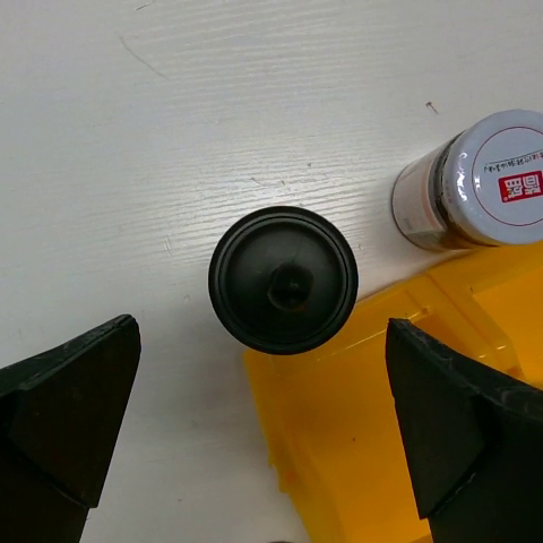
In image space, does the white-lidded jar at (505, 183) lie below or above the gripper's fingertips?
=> above
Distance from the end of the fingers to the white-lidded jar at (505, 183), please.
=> 0.131 m
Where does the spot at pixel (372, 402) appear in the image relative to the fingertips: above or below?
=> below
